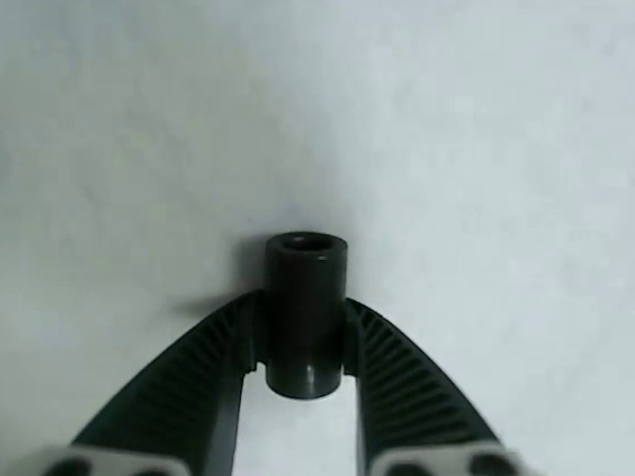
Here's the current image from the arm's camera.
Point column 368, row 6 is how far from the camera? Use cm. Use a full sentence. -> Measured from the camera, point column 368, row 6 is 11.2 centimeters away.
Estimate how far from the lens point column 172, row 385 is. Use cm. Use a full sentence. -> From where the picture was taken, point column 172, row 385 is about 9.8 centimeters away.
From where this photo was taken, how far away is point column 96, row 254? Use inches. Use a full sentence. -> In camera coordinates, point column 96, row 254 has a depth of 5.2 inches.
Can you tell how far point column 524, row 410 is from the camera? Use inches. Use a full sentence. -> Point column 524, row 410 has a depth from the camera of 6.1 inches.
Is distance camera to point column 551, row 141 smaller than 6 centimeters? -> No.
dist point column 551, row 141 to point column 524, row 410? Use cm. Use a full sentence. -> Point column 551, row 141 and point column 524, row 410 are 8.3 centimeters apart.
